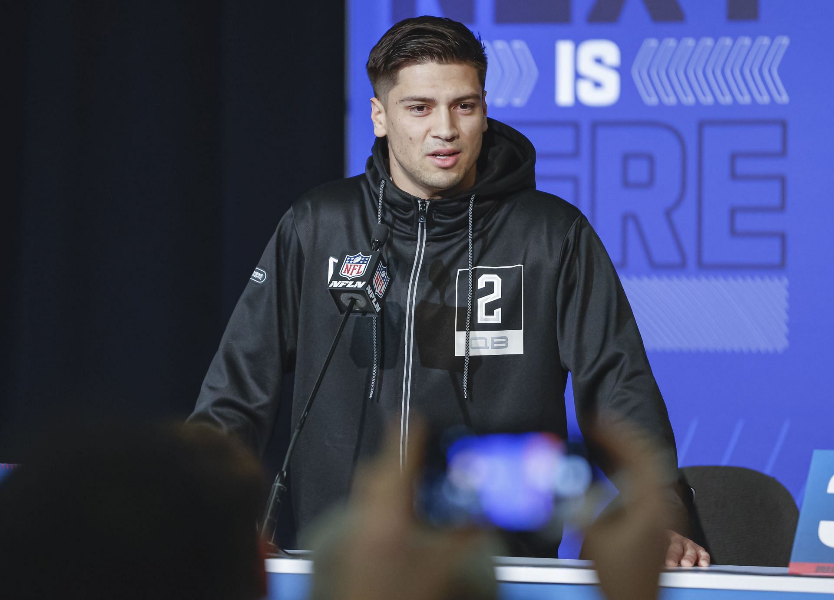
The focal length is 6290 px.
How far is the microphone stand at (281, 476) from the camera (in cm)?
854.9
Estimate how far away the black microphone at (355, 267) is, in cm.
873.6
